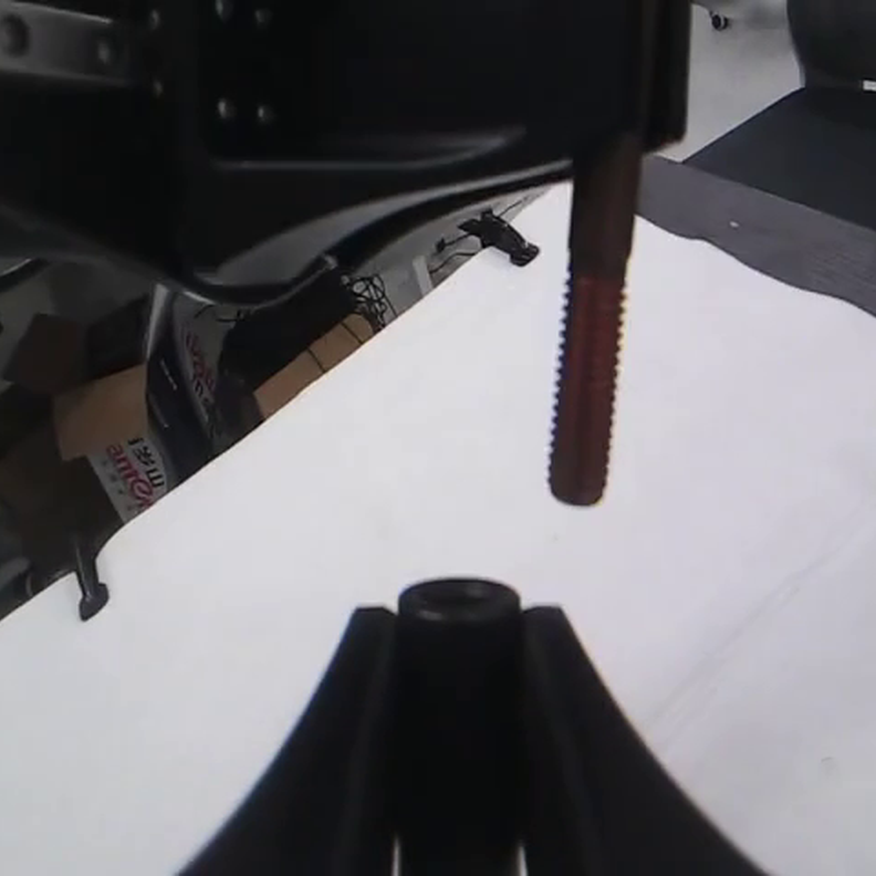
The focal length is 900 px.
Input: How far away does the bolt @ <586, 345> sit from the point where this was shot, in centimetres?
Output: 10.3
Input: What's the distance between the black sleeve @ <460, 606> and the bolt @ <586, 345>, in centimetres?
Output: 3.3
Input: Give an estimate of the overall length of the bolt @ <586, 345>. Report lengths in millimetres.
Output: 42
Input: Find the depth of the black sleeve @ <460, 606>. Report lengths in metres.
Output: 0.102
